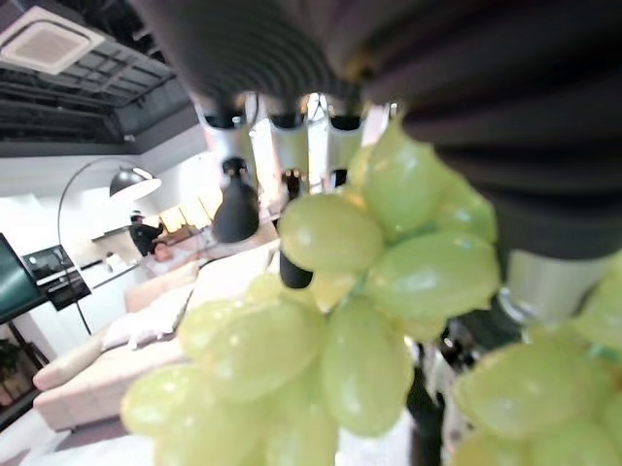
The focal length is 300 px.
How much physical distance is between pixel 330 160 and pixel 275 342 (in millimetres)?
78

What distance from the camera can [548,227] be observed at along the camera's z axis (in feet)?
0.172

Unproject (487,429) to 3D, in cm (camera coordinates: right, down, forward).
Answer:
(5.1, 5.5, 9.1)

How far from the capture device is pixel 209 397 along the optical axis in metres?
0.079

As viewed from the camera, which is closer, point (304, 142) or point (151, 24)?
point (151, 24)

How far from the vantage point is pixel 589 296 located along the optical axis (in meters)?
0.067

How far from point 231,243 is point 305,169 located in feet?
0.141

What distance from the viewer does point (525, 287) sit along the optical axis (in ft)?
0.223

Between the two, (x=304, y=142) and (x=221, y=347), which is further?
(x=304, y=142)

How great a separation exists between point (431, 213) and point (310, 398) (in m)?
0.065

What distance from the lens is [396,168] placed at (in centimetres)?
8.2

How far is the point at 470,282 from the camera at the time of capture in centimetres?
7.6

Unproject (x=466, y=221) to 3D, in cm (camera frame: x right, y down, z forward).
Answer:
(4.4, -0.8, 9.0)

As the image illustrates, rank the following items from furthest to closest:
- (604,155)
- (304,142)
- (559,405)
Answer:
1. (304,142)
2. (559,405)
3. (604,155)

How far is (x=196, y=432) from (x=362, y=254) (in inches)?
2.53

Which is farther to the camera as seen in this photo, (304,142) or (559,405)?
(304,142)

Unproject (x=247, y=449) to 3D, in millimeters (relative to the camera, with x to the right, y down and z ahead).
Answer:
(-19, 54, 80)

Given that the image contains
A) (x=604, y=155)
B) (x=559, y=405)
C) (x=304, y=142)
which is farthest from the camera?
(x=304, y=142)

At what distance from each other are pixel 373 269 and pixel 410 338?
0.028 meters

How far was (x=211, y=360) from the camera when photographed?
0.080 m

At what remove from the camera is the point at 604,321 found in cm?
6.9

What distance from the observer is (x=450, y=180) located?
8.5 centimetres

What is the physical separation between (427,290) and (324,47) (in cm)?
6.2
